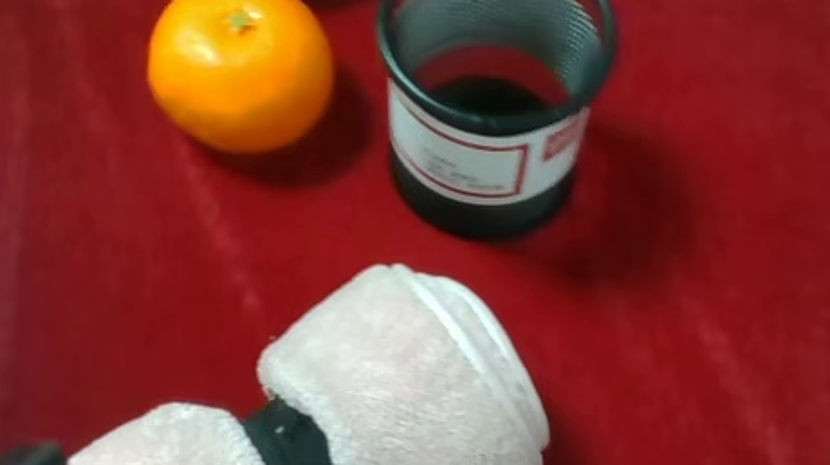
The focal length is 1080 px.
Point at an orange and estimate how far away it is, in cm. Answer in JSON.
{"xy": [240, 69], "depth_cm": 43.3}
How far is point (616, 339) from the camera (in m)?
0.448
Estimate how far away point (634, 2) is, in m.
0.532
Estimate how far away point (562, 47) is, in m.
0.443
